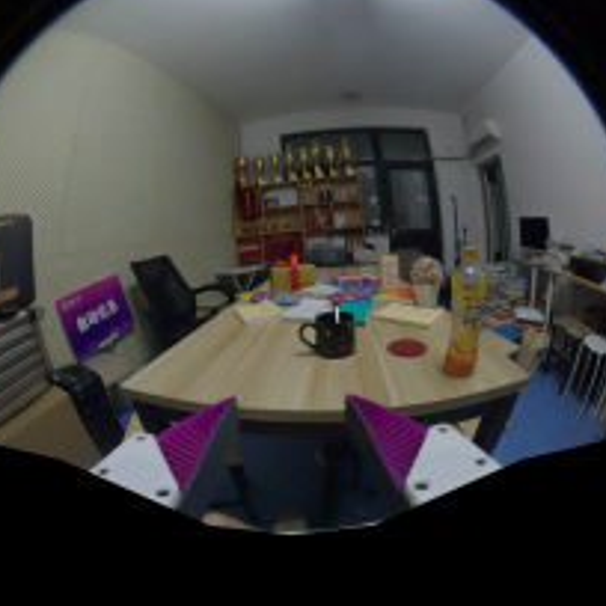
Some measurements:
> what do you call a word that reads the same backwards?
a palindrome
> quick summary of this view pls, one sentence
An open gripper with purple ridged fingers faces a wooden table with a dark mug, a drink bottle and scattered papers, in a room with trophies on a shelf at the back.
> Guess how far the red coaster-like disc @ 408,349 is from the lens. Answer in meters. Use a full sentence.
The picture puts the red coaster-like disc @ 408,349 at a depth of 0.53 meters.
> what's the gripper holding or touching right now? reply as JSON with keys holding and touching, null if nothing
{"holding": null, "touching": null}
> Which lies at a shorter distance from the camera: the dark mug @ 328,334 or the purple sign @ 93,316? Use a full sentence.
Between the dark mug @ 328,334 and the purple sign @ 93,316, the lens is nearest to the dark mug.
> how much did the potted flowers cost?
can't tell from a photo
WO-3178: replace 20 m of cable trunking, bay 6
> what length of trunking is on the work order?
20 m
